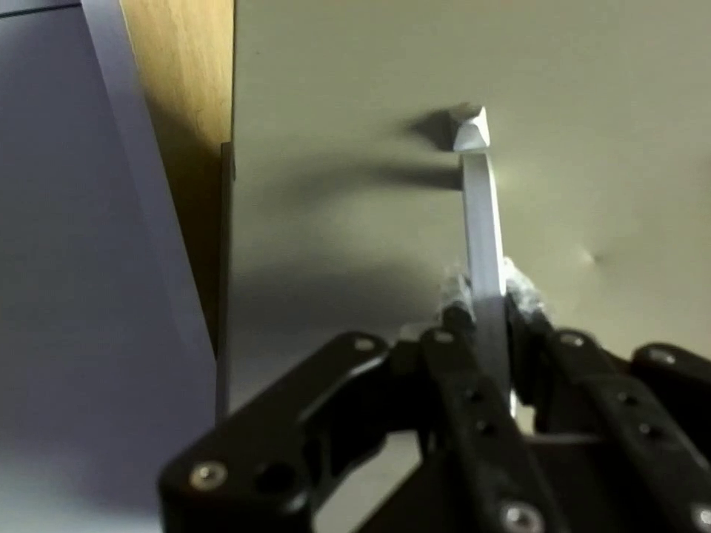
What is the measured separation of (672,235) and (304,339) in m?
0.134

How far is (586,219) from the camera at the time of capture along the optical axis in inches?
7.45

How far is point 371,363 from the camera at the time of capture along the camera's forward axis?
116mm

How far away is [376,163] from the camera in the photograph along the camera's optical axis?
0.668ft

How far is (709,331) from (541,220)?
66 mm

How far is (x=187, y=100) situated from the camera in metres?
0.568

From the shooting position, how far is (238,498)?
82 millimetres

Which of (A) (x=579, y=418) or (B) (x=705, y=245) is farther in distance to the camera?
(B) (x=705, y=245)

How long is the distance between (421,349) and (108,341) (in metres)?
0.499

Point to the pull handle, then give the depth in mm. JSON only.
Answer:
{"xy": [483, 223], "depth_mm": 168}

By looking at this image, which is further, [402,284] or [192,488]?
[402,284]

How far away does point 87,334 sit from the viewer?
0.540m

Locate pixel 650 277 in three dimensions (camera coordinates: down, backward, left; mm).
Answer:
(4, -183, -101)

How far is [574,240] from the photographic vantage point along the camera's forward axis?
189mm

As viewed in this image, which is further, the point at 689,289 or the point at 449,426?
the point at 689,289

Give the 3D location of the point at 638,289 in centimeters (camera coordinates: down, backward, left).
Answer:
(0.8, -18.3, -9.7)

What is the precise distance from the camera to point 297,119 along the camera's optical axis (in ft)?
0.690

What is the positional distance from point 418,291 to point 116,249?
0.434 meters
